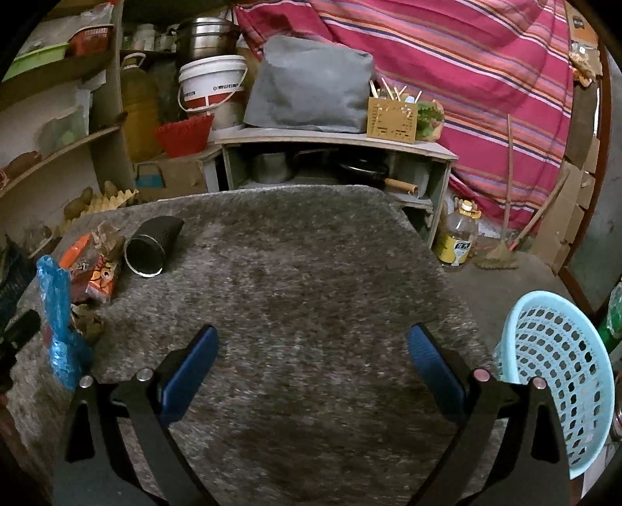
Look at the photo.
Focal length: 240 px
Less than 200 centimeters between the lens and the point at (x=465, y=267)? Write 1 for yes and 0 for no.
1

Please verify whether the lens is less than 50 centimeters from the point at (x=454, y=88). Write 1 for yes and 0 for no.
0

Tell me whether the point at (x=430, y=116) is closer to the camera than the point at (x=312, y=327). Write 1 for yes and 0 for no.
0

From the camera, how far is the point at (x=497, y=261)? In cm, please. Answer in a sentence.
Measured from the camera, the point at (x=497, y=261) is 100.1 centimeters away.

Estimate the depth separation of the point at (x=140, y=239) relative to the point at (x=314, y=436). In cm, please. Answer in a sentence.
The offset in depth of the point at (x=140, y=239) relative to the point at (x=314, y=436) is 10.2 centimeters.

